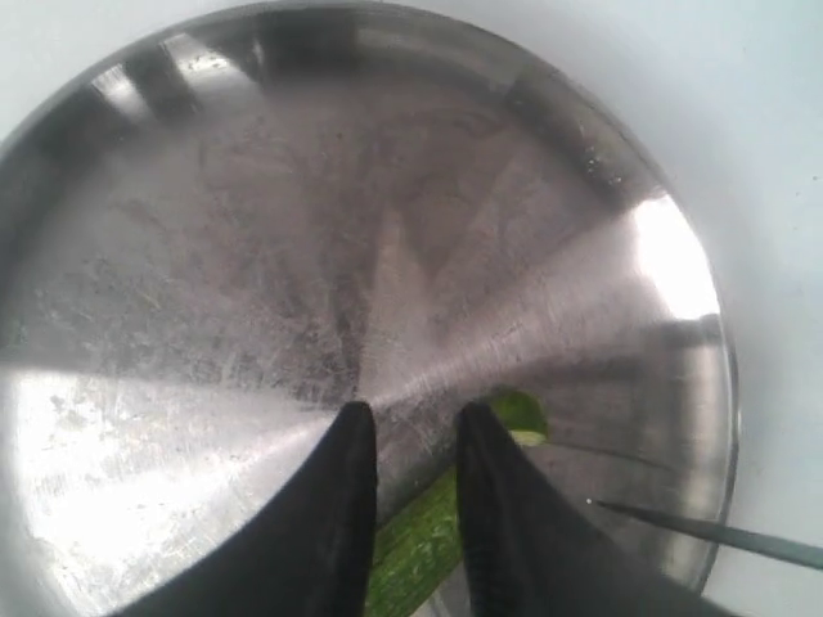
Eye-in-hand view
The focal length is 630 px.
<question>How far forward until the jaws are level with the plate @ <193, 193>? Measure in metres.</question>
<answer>0.100</answer>
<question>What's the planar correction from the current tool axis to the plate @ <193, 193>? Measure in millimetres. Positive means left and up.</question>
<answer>+71, +26</answer>
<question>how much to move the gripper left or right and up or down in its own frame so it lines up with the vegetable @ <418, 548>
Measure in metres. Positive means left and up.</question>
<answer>-0.001, -0.069</answer>
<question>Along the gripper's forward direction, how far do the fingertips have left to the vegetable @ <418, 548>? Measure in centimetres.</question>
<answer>4.8</answer>
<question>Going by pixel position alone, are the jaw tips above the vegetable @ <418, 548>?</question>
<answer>yes</answer>
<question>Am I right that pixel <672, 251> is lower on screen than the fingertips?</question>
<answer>no</answer>
